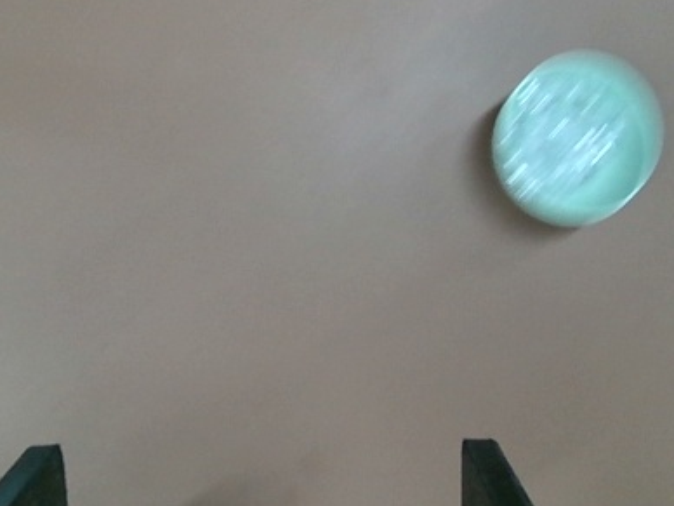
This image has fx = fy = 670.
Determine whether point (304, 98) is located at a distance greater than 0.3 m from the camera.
Yes

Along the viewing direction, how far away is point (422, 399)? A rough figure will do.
0.60 m

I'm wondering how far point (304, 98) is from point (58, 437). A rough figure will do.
0.36 m

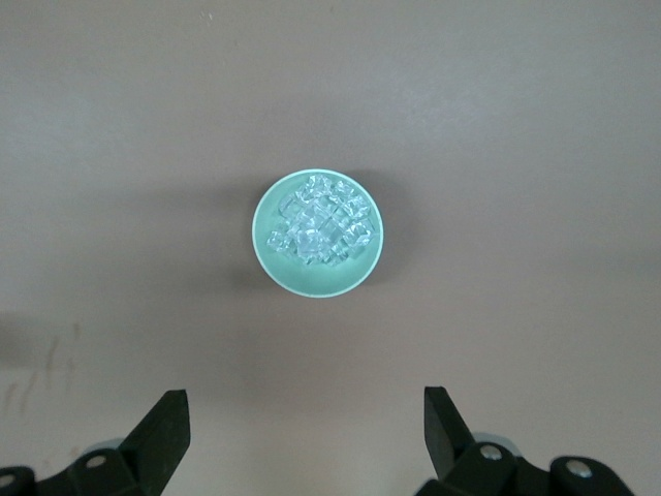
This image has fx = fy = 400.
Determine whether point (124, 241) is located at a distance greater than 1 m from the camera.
No

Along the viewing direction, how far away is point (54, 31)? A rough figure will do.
0.42 m

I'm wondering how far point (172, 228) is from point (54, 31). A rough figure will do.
0.24 m

